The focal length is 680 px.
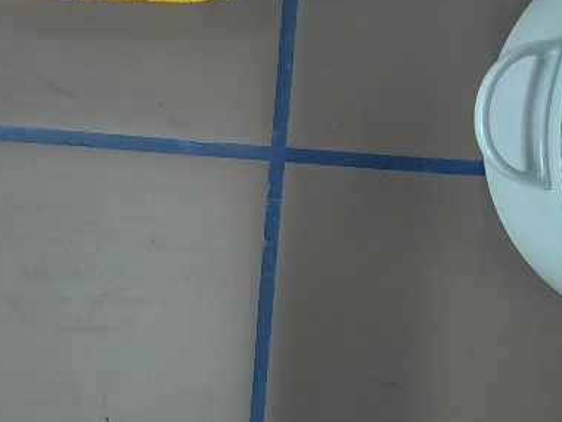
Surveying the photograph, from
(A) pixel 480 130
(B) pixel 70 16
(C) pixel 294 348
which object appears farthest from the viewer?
(C) pixel 294 348

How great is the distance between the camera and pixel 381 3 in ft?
1.45

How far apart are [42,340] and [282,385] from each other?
0.17 meters

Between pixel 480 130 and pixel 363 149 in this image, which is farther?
pixel 363 149

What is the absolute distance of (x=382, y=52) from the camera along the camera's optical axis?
44.5 centimetres

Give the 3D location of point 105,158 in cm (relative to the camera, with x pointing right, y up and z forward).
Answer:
(-11.6, 3.5, 45.1)

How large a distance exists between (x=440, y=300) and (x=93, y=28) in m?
0.29

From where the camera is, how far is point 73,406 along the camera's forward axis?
0.47 meters

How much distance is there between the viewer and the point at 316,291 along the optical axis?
464mm

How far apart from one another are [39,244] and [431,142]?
27.1cm

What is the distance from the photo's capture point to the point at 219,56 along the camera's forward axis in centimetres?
44.5

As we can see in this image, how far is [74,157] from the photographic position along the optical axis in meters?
0.45

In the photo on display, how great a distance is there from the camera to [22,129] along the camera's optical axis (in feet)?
1.47

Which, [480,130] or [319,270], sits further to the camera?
[319,270]

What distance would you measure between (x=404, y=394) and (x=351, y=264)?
99 millimetres

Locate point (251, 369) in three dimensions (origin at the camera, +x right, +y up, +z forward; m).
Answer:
(-0.020, -0.109, 0.470)

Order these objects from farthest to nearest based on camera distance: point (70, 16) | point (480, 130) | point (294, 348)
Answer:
point (294, 348), point (70, 16), point (480, 130)

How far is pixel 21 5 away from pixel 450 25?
0.28 m

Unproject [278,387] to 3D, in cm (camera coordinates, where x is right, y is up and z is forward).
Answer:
(-0.2, -12.2, 47.2)

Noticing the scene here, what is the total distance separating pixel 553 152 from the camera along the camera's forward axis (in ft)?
1.07

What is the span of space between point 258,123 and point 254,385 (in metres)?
0.18

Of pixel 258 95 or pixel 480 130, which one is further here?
pixel 258 95

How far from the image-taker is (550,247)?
364mm
